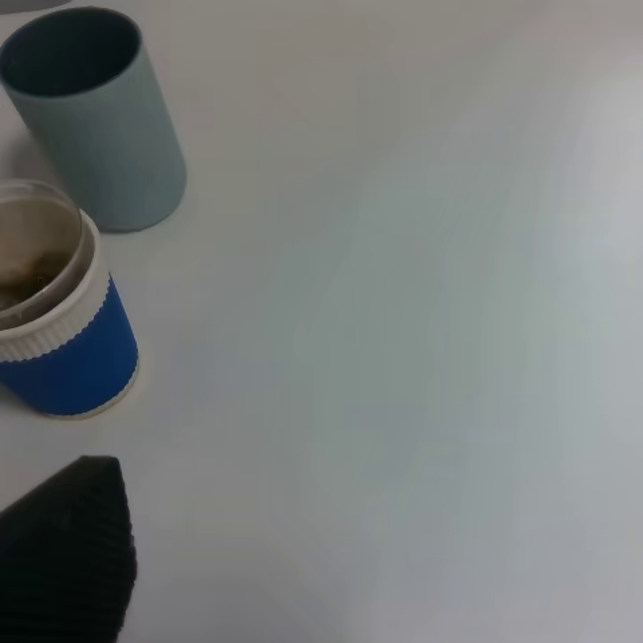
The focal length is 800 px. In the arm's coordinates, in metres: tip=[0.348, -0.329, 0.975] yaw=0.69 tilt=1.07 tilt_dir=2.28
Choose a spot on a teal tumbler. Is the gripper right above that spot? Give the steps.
Teal tumbler: at (98, 123)
Spot straight below the gripper: below the image
Gap right in the image: about -0.164 m
Gap up in the image: about 0.269 m
Image right, in the arm's axes = (cos(yaw), sin(yaw)) = (cos(0.69), sin(0.69)) = (0.771, 0.637)
Image up, in the arm's axes = (-sin(yaw), cos(yaw)) = (-0.637, 0.771)
Move = gap right * image right + gap up * image up = -0.164 * (0.771, 0.637) + 0.269 * (-0.637, 0.771) = (-0.298, 0.103) m
Goal = tip + move = (0.348, -0.329) + (-0.298, 0.103) = (0.050, -0.226) m
Distance to move = sqrt((-0.298)^2 + 0.103^2) = 0.315 m
Lined up (within 0.02 m)? 0.315 >= 0.02, so no
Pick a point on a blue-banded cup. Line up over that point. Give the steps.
Blue-banded cup: at (60, 334)
Spot straight below the gripper: below the image
Gap right in the image: about -0.156 m
Gap up in the image: about 0.152 m
Image right, in the arm's axes = (cos(yaw), sin(yaw)) = (cos(0.69), sin(0.69)) = (0.771, 0.637)
Image up, in the arm's axes = (-sin(yaw), cos(yaw)) = (-0.637, 0.771)
Move = gap right * image right + gap up * image up = -0.156 * (0.771, 0.637) + 0.152 * (-0.637, 0.771) = (-0.217, 0.018) m
Goal = tip + move = (0.348, -0.329) + (-0.217, 0.018) = (0.131, -0.311) m
Distance to move = sqrt((-0.217)^2 + 0.018^2) = 0.218 m
Already lined up (within 0.02 m)? 0.218 >= 0.02, so no
